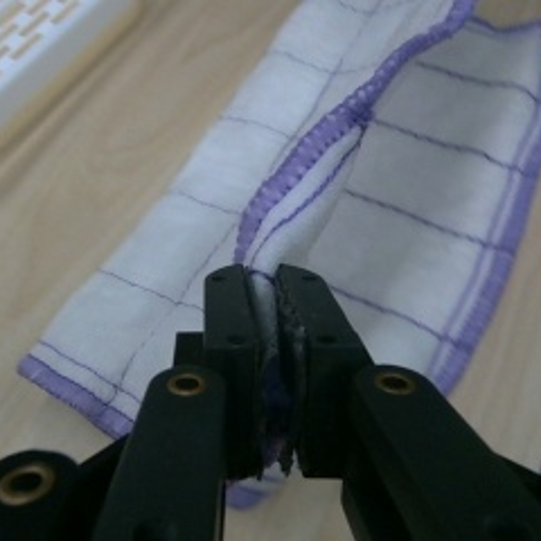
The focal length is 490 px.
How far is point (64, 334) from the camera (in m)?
0.186
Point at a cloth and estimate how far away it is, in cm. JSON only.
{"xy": [355, 217], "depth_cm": 20.3}
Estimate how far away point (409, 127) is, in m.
0.223
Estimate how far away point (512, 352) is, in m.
0.172
